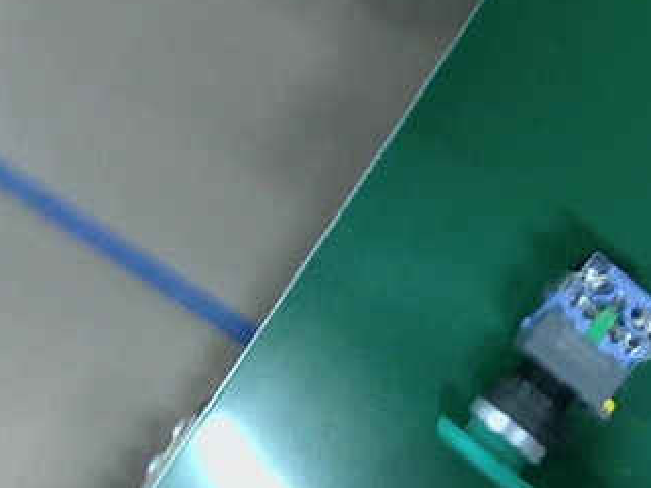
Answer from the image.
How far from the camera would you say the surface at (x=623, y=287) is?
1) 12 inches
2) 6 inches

1) 12 inches

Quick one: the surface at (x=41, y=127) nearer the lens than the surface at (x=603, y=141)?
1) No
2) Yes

1) No

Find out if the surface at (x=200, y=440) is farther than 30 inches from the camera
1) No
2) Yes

1) No

